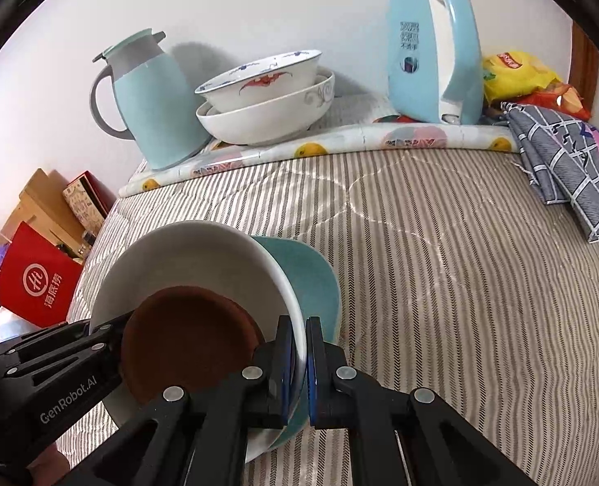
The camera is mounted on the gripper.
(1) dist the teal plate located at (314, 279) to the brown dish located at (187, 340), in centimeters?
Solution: 8.2
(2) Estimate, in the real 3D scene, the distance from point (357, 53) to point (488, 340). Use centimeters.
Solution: 43.7
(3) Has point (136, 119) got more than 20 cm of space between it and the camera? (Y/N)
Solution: Y
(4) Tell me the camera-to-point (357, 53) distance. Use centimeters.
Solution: 32.9
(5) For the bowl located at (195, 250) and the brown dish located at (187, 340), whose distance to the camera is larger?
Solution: bowl
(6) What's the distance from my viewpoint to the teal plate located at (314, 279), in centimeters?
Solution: 15.2
